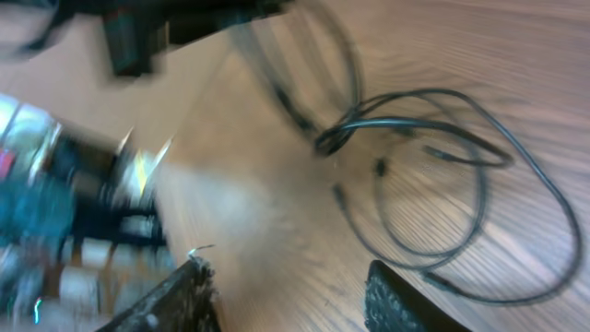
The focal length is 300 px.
Kindly provide the distance between the surface at <178, 143> and the surface at <409, 114>. No need to be exact. Write numbers in words. twenty-four inches
Which is closer to where the photo was taken from, the surface at <309, 158> or the surface at <387, 224>? the surface at <387, 224>
Checking: how far is the surface at <178, 143> from my camera right now? No need to be exact. Write numbers in words. thirty-two inches
Using depth, how far is the surface at <522, 115> from the surface at <565, 177>? No need to be exact. Write numbers in words. three inches
Next: the surface at <565, 177> or the surface at <409, 114>, which is closer to the camera? the surface at <565, 177>
Say the depth of the surface at <504, 149>. No need to be exact. Write numbers in words. twelve inches
